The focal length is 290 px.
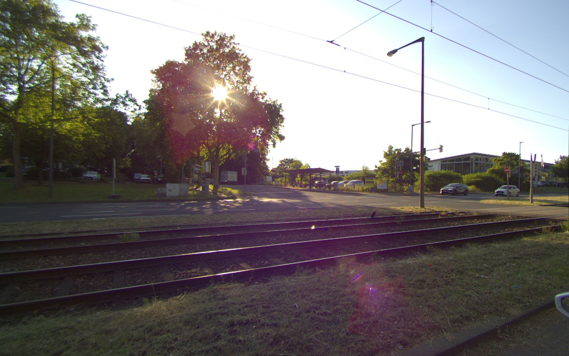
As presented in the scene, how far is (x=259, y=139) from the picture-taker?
41321 mm

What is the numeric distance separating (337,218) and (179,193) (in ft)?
64.1

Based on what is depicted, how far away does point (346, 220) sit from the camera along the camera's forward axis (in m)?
12.0

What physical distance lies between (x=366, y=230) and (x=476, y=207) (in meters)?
11.5

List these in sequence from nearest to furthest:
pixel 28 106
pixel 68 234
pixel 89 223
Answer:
pixel 68 234 → pixel 89 223 → pixel 28 106

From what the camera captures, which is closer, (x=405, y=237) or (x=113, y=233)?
(x=113, y=233)

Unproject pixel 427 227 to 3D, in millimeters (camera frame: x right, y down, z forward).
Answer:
(4567, 1486, 9447)

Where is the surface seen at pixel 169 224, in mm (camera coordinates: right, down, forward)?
(-3773, 1367, 9373)

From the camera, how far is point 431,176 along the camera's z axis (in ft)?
164

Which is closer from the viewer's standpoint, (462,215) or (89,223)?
(89,223)

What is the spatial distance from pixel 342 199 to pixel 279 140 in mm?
26784

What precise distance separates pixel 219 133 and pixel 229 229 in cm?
3049

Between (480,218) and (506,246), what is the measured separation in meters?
7.51

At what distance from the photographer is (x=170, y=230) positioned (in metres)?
8.69

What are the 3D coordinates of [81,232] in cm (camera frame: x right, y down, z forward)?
(-565, 139, 804)

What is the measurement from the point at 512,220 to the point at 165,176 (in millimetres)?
45328

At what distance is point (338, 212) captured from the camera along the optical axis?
1322 cm

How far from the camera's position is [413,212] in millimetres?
14265

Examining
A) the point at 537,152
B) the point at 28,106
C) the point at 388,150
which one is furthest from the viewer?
the point at 537,152

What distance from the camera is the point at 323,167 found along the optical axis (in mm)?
49550

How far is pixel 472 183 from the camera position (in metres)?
57.0

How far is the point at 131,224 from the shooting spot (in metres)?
9.14

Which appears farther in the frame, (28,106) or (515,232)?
(28,106)
